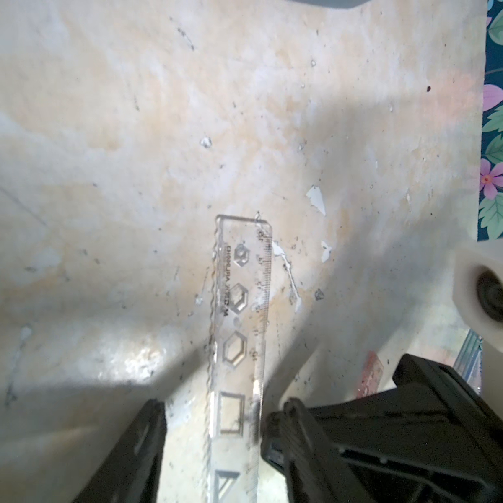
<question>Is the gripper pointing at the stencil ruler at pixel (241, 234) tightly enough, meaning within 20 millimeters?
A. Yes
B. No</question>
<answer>B</answer>
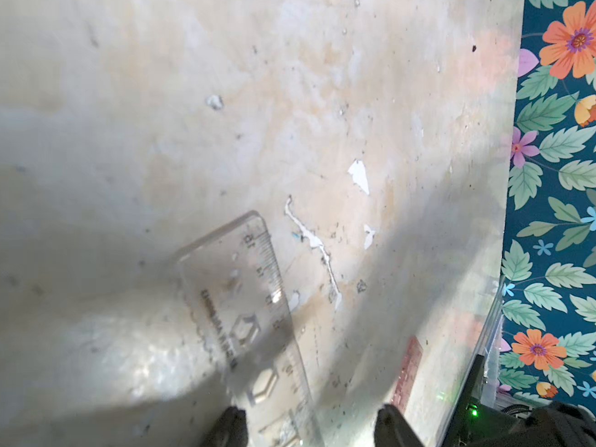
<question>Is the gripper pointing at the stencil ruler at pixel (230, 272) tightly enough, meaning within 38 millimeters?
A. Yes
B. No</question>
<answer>B</answer>
